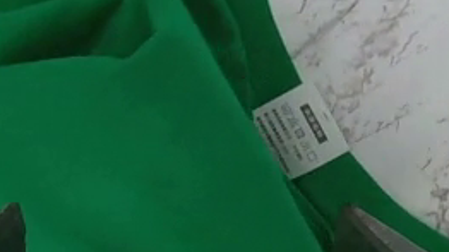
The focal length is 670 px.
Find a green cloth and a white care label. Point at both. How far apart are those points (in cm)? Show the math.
Green cloth: pixel (81, 83), depth ~ 20.9 cm
White care label: pixel (295, 124), depth ~ 25.3 cm
Offset across the image ~ 7.5 cm
Depth offset = 25.3 - 20.9 = 4.4 cm
Total distance = sqrt(offset across the image**2 + depth offset**2) = sqrt(7.5**2 + 4.4**2) = 8.7 cm
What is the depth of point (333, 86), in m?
0.262
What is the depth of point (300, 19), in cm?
26.1
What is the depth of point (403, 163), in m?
0.264
